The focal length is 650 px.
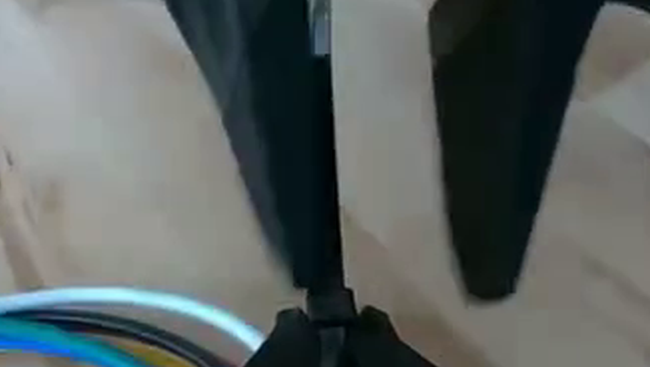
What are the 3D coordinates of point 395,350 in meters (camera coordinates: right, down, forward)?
(0.009, 0.022, 0.086)

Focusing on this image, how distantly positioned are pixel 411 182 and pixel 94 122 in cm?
12.4

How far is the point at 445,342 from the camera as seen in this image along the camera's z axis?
176mm

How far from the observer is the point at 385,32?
0.27 m

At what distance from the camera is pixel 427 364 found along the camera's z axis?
3.24 inches

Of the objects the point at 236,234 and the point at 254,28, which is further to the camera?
the point at 236,234

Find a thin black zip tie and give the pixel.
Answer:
(320, 162)

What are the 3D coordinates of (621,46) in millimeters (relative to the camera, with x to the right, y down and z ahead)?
(107, -49, 248)

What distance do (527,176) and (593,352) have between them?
3.57 inches

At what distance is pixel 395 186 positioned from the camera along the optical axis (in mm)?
213

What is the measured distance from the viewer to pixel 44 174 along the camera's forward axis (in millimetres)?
230

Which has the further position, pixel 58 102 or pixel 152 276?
pixel 58 102

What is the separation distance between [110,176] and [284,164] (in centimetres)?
14.9

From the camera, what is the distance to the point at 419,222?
0.665ft

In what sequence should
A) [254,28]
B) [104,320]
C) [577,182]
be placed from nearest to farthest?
[254,28] < [104,320] < [577,182]

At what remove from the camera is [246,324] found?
18.0 centimetres

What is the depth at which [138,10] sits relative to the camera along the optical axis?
295 mm

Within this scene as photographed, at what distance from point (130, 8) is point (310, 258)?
235mm
